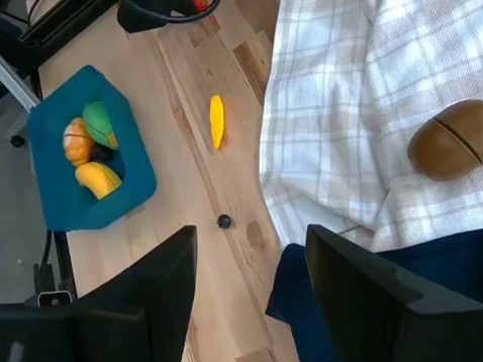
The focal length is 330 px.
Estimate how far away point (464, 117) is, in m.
0.234
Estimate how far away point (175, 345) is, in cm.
7.6
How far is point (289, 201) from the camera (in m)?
0.329
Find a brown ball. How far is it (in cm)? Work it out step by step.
Location: (462, 137)
Edge pixels: (440, 113), (476, 166)
Span in pixels = sqrt((476 - 440)**2 + (166 - 113)**2) = 64 px
Real span ~ 4.7 cm
Depth = focal length * real span / span in pixels = 330 * 4.7 / 64 = 24.2 cm
